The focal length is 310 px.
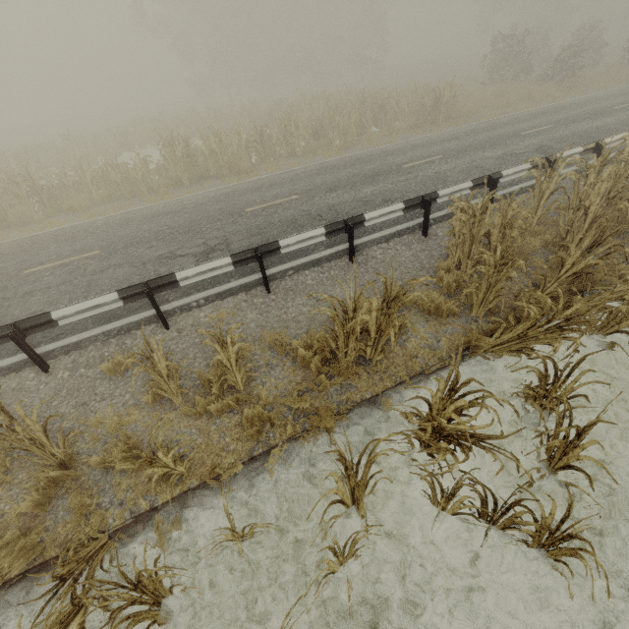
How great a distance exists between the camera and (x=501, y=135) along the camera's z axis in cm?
1295

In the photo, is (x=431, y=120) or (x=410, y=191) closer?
(x=410, y=191)

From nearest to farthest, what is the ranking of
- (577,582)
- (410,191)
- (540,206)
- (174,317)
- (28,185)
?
(577,582)
(174,317)
(540,206)
(410,191)
(28,185)

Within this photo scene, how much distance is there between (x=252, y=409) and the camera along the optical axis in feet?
12.9

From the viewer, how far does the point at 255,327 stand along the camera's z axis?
5684 millimetres

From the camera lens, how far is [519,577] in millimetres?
3293

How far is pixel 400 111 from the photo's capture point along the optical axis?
18.2 metres

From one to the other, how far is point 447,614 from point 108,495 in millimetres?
3894

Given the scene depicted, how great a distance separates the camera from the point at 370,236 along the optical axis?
758 cm

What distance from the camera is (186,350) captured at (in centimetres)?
543

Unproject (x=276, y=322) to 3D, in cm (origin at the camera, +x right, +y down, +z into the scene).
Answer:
(-69, 15, 572)

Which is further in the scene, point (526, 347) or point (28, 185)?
point (28, 185)

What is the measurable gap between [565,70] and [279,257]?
28279mm

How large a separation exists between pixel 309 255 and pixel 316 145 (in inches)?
415

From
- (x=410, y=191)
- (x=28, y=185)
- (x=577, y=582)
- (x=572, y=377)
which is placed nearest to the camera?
(x=577, y=582)

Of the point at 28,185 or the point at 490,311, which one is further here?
the point at 28,185

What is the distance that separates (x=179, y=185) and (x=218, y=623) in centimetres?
1462

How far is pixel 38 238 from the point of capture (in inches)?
393

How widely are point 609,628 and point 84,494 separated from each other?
5604mm

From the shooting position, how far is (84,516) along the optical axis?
3.58m

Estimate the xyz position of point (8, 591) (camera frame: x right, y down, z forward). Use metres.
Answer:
(-3.18, 2.87, 3.26)
